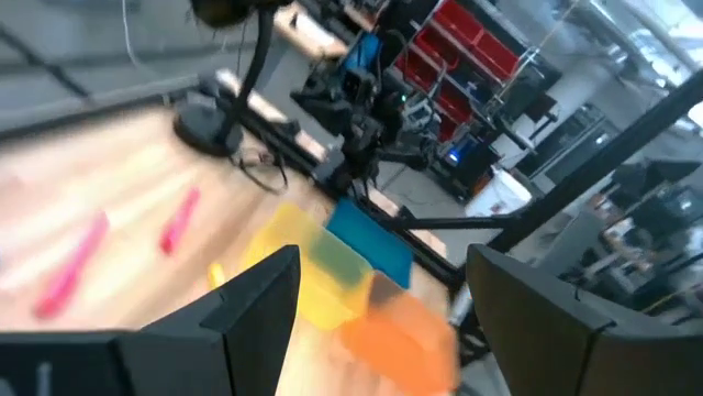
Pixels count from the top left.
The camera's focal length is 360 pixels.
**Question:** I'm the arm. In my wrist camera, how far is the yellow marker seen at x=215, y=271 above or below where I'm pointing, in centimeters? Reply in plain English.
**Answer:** In the gripper's frame, the yellow marker seen at x=215, y=271 sits relative to its pointing line, up or down, at 19.5 cm down.

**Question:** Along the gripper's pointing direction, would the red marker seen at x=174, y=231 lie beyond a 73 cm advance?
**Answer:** No.

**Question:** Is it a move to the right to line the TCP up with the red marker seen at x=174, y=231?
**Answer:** No.

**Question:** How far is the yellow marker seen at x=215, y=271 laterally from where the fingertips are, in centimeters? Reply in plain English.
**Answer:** The sideways correction needed to align the end effector with the yellow marker seen at x=215, y=271 is 19.7 cm left.

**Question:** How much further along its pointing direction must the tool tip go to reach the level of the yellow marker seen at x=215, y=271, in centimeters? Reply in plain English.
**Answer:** Looking down the gripper's axis, the fingertips are behind the yellow marker seen at x=215, y=271 by 31.8 cm.

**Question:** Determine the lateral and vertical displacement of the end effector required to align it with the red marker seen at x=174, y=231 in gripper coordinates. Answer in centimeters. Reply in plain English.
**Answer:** The alignment correction needed for the red marker seen at x=174, y=231 in the end effector's frame is 25.3 cm left and 14.5 cm down.

